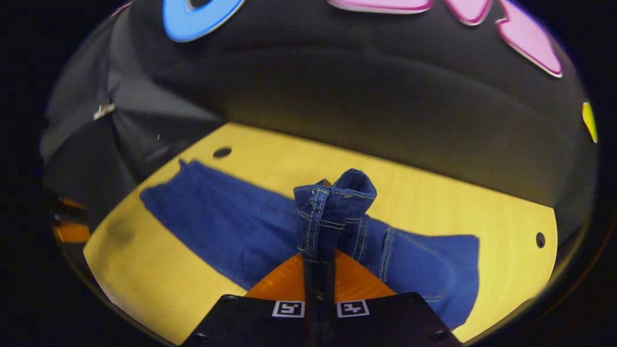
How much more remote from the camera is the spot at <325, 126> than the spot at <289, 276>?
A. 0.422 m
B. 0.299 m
B. 0.299 m
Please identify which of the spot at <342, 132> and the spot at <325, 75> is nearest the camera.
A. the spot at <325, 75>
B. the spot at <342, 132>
A. the spot at <325, 75>
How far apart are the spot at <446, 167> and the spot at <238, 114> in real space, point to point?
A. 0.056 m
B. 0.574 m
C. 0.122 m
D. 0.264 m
B. 0.574 m
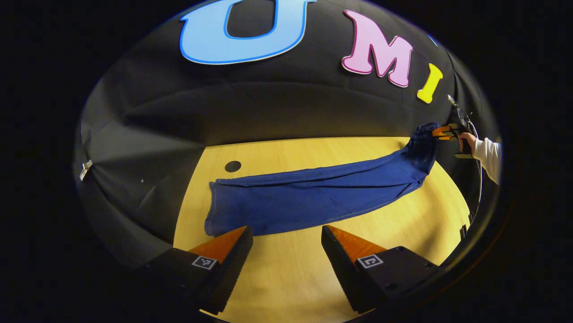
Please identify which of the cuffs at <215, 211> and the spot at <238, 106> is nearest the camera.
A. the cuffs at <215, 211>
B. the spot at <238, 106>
A. the cuffs at <215, 211>
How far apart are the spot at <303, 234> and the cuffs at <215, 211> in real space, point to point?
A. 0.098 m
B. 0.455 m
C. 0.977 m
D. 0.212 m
D. 0.212 m
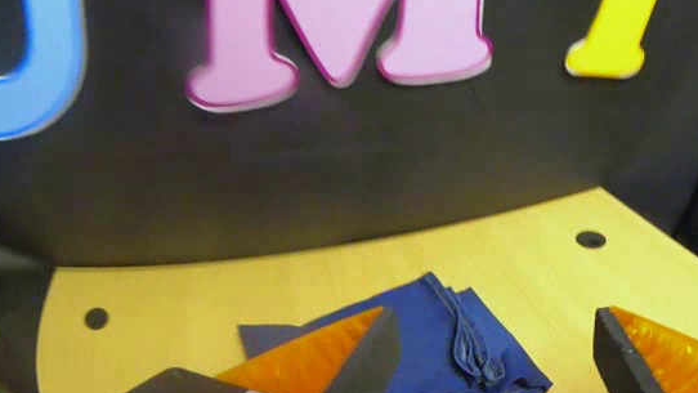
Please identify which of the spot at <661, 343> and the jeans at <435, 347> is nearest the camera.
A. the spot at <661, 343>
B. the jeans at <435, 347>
A. the spot at <661, 343>
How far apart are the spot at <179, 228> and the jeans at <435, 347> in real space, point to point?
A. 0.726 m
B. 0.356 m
B. 0.356 m
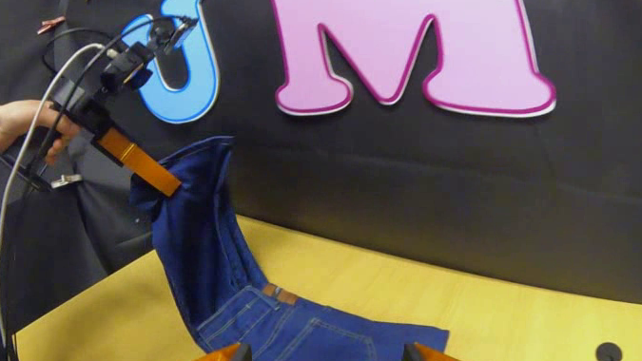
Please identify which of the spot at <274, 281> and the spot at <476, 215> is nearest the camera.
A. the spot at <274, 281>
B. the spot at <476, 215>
B. the spot at <476, 215>
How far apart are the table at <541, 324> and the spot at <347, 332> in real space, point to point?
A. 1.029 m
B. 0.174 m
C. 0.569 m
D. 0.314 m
D. 0.314 m
